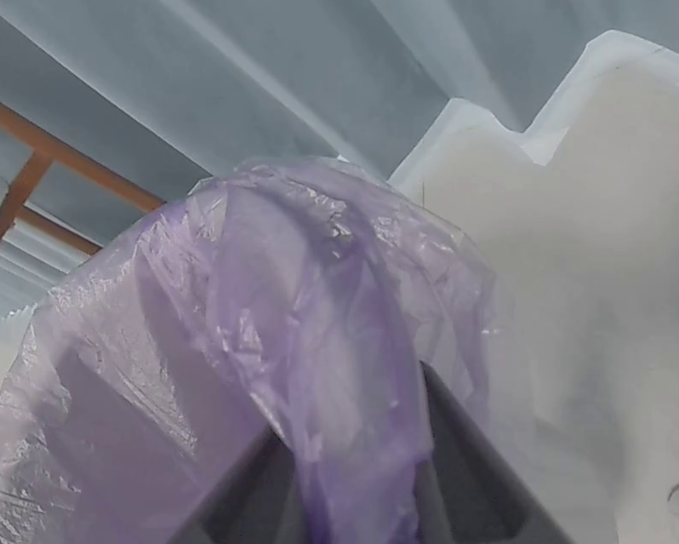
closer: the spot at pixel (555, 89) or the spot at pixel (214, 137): the spot at pixel (555, 89)
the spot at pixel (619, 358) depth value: 33.9 cm
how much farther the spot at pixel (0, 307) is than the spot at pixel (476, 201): 116.4 cm
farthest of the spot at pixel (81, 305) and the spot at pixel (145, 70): the spot at pixel (145, 70)
